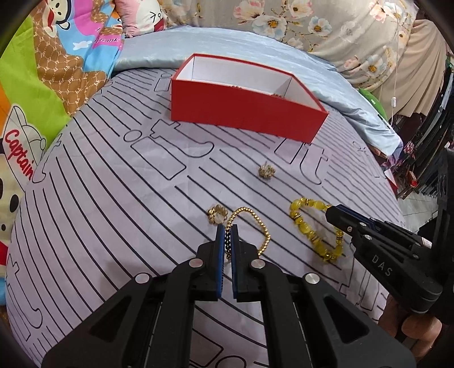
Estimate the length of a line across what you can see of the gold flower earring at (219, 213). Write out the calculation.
Actual size ≈ 2.1 cm
Opposite edges: (207, 218), (228, 211)
Size in the image = √((228 - 207)² + (218 - 211)²) = 22 px
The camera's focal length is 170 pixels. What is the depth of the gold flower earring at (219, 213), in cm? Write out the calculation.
Distance = focal length × actual size / size in the image = 170 × 2.1 / 22 = 16.2 cm
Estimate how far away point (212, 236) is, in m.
0.153
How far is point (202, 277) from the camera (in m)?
0.067
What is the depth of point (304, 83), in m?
0.396
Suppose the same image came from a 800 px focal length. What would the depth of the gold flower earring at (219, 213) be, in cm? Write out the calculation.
Distance = focal length × actual size / size in the image = 800 × 2.1 / 22 = 76.4 cm
